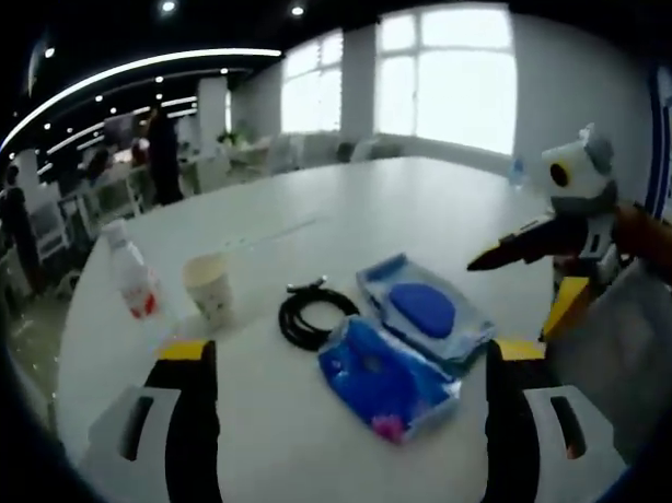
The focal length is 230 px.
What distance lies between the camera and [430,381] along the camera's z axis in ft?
0.624

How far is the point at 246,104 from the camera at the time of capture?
184.78 inches

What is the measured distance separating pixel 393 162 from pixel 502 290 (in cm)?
135.8

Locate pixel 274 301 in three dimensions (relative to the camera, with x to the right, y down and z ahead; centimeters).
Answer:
(-9.3, 7.4, 33.5)

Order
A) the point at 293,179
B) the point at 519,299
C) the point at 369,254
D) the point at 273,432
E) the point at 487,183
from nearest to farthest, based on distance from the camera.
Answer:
the point at 273,432 → the point at 519,299 → the point at 369,254 → the point at 293,179 → the point at 487,183

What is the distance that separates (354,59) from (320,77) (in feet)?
2.541

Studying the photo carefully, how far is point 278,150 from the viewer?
249.3 centimetres

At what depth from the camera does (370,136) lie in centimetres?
271.7

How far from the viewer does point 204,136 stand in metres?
4.188

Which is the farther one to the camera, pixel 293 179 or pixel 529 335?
pixel 293 179

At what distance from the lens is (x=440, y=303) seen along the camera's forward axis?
11.97 inches

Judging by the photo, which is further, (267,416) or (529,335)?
(529,335)

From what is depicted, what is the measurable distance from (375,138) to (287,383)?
297.6 cm

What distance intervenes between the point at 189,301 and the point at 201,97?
222.78 inches

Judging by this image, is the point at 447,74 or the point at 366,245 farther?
the point at 447,74

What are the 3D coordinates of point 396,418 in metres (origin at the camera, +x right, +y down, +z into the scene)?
(0.052, 0.152, 0.166)

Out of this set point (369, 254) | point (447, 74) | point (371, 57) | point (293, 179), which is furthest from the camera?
point (371, 57)

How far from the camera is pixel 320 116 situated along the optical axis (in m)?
3.257

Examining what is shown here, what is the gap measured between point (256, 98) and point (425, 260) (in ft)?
18.585

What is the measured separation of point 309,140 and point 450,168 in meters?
1.598

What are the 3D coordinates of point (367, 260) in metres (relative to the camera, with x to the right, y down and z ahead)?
(0.058, 0.017, 0.429)

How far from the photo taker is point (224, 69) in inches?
136.14

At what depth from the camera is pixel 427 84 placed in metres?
1.934
